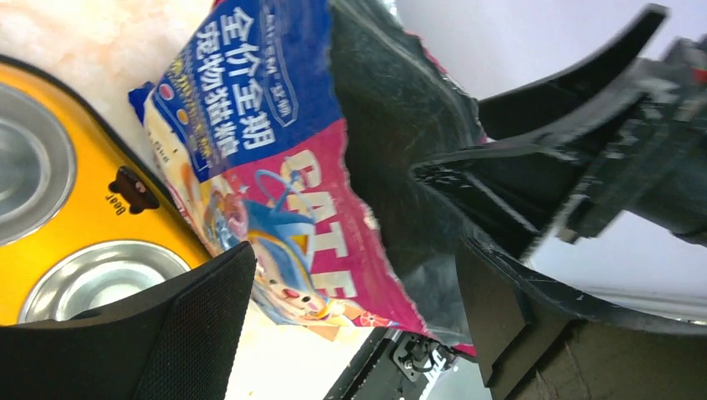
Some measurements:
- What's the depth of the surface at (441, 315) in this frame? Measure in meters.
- about 0.175 meters
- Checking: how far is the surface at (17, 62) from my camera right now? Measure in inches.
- about 13.0 inches
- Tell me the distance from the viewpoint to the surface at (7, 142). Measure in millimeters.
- about 314 millimeters
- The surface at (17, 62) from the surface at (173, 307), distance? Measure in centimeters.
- about 39.9 centimeters
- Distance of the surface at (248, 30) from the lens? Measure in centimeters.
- about 20.6 centimeters
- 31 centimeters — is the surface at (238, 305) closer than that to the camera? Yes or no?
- yes
